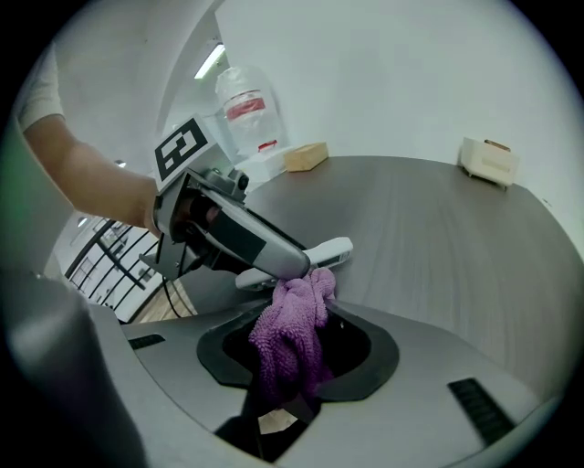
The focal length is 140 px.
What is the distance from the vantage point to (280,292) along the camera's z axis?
0.106 meters

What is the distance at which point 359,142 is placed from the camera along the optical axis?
0.544 metres

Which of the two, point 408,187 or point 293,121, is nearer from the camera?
point 408,187

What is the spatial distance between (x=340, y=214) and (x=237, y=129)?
0.655 metres

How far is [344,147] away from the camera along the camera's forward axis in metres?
0.601

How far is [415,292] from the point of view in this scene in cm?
11.6

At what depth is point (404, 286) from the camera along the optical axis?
0.126 m

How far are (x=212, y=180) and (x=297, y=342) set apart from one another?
134 millimetres

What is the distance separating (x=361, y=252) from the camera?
0.178 metres

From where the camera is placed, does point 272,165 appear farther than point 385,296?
Yes

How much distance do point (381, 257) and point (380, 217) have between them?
0.092 m

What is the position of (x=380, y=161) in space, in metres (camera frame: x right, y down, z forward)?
(0.330, -0.285, 0.468)

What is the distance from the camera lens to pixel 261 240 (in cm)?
9.3

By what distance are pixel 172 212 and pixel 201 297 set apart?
0.162 meters

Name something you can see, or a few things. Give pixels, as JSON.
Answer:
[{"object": "purple cloth", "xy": [289, 320]}]

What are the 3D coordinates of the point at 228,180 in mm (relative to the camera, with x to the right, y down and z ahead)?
(-71, -53, 126)

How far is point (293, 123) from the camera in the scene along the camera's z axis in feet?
2.084

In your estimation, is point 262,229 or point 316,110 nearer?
point 262,229
